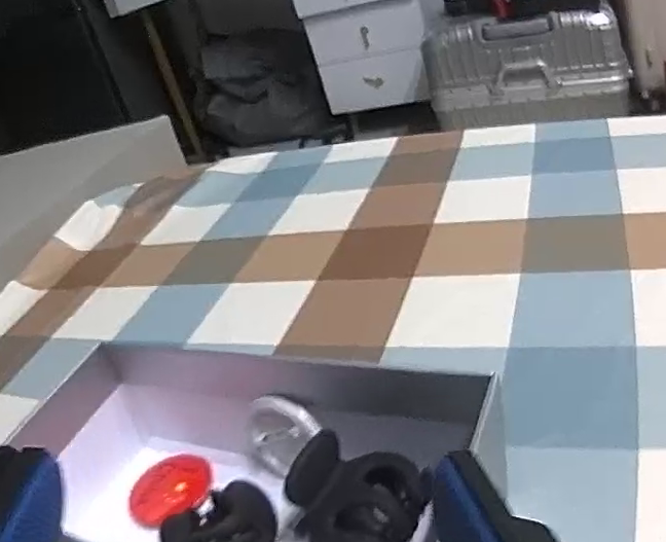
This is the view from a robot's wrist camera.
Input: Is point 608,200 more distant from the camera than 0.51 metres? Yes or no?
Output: no
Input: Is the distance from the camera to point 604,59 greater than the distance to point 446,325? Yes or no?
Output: yes
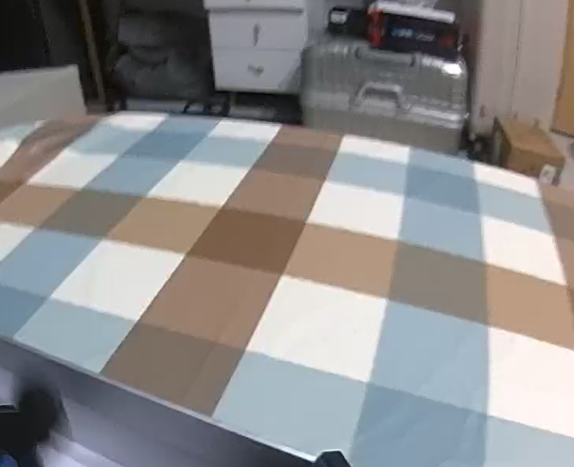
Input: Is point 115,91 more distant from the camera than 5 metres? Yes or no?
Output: no
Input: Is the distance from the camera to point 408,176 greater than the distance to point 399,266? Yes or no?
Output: yes
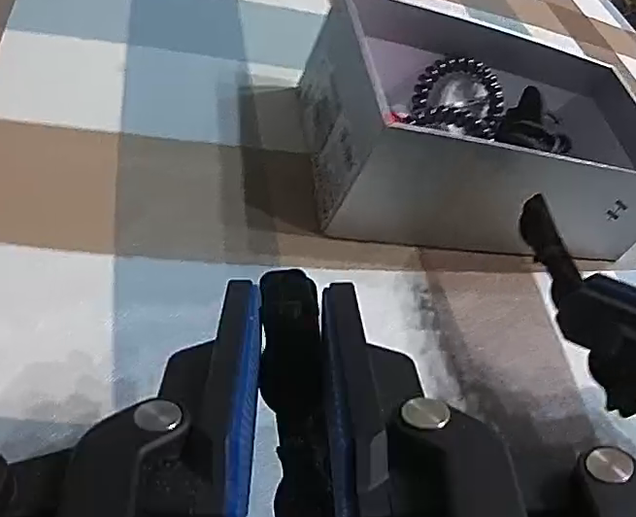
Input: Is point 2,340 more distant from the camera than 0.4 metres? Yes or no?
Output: no
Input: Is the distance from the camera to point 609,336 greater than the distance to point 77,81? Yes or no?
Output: no
